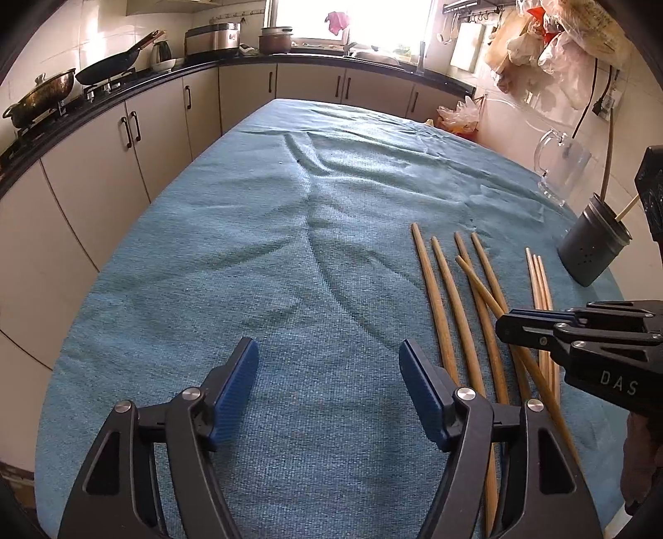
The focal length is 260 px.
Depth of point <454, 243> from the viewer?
About 202mm.
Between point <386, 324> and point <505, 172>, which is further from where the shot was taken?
Point <505, 172>.
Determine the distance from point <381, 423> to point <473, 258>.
About 157mm.
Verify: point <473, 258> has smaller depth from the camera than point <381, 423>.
No.
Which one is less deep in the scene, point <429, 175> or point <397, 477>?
Point <397, 477>.
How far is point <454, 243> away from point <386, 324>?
About 111mm.
